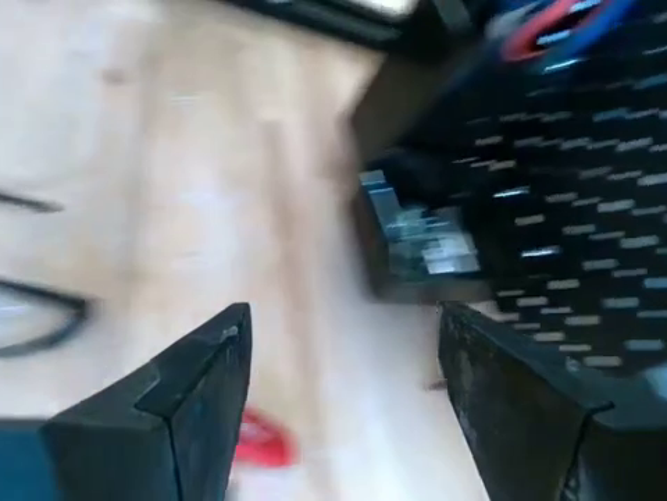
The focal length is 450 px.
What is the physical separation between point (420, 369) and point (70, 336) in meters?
0.219

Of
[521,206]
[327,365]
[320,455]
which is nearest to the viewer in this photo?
[320,455]

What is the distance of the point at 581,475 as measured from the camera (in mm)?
63

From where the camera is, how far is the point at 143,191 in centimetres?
28.8

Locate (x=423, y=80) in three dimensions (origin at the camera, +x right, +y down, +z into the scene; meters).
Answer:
(0.058, -0.111, 0.297)

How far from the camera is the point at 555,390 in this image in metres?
0.068

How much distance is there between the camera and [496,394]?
8.4 centimetres

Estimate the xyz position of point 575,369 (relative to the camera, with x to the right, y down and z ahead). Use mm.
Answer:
(38, 19, 73)

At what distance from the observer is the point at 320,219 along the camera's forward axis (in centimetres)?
34.8

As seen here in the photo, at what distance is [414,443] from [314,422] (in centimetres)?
6.9

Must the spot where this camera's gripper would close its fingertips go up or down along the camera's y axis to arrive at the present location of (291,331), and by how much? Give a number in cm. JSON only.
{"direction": "down", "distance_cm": 3.3}

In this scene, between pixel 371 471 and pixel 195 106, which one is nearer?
pixel 371 471

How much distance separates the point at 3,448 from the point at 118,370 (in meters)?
0.214

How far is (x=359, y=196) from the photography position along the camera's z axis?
30.2cm

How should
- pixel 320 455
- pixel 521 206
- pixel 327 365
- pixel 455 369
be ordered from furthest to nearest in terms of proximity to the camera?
pixel 521 206 → pixel 327 365 → pixel 320 455 → pixel 455 369

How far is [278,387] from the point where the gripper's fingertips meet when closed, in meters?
0.166

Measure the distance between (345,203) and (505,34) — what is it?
162 millimetres

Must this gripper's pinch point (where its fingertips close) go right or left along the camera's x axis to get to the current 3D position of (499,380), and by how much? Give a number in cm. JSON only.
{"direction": "right", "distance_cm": 2.7}

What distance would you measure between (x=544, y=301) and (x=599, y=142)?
104 millimetres

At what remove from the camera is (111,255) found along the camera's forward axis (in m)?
0.255

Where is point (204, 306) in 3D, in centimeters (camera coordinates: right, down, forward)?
(-7.7, 3.4, 26.5)

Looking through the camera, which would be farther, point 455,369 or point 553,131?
point 553,131

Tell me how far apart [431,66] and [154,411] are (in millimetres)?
285

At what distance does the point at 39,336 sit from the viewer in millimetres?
214

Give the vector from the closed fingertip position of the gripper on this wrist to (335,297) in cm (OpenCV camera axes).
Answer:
(-0.2, 1.5, 20.5)

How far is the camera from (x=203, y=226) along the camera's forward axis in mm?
295
